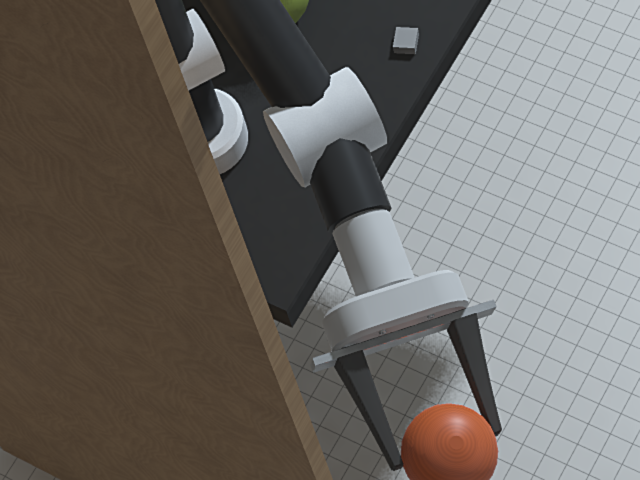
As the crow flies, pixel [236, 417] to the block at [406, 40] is thirty-nine centimetres.
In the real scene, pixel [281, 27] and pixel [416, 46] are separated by forty-eight centimetres, point to point.
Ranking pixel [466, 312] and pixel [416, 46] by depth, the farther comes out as pixel [416, 46].
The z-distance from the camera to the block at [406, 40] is one hundred seventy-nine centimetres.
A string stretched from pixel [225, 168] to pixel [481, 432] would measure fifty-six centimetres.
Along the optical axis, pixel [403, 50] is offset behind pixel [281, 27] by forty-seven centimetres.
